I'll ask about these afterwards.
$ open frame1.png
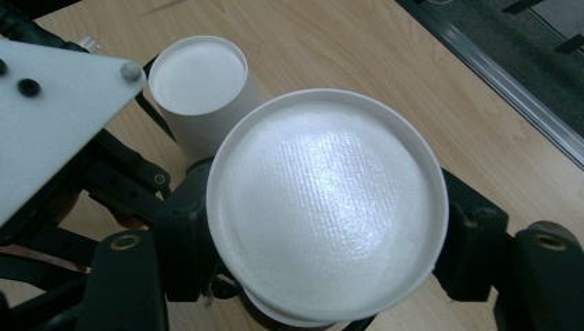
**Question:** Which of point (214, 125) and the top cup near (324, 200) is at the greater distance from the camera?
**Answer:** point (214, 125)

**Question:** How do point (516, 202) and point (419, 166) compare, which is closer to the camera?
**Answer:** point (419, 166)

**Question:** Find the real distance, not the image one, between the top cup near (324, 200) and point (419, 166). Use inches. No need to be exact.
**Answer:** 1 inch

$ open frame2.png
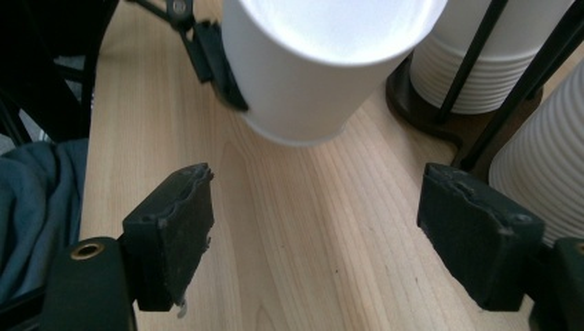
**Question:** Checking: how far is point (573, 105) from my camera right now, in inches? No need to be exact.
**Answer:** 5 inches

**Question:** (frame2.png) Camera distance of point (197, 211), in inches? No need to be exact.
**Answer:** 3 inches

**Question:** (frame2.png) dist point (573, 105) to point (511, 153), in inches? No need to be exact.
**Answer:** 2 inches

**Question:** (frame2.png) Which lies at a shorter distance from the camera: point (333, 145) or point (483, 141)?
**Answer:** point (483, 141)

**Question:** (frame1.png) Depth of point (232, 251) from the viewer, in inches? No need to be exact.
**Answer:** 3 inches

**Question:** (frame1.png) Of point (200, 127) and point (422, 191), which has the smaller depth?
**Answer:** point (422, 191)

